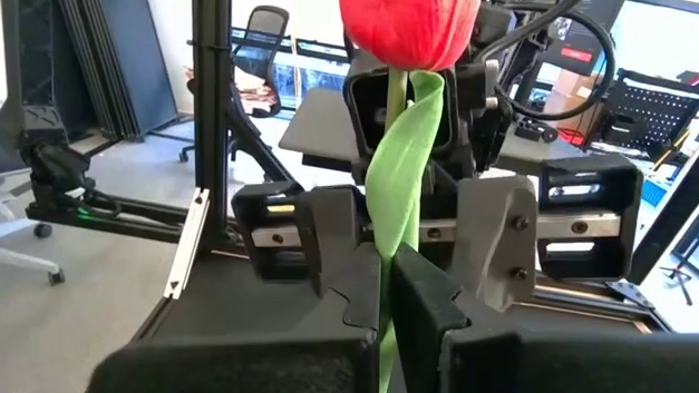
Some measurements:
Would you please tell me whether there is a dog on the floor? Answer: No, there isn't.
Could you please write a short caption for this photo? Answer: A robot gripper holds an artificial-looking tulip by its stem in a workspace.
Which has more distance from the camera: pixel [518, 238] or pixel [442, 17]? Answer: Pixel [518, 238]
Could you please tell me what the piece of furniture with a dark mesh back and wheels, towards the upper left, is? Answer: It is an office chair.
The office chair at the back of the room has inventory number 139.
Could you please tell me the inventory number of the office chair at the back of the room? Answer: It is 139.
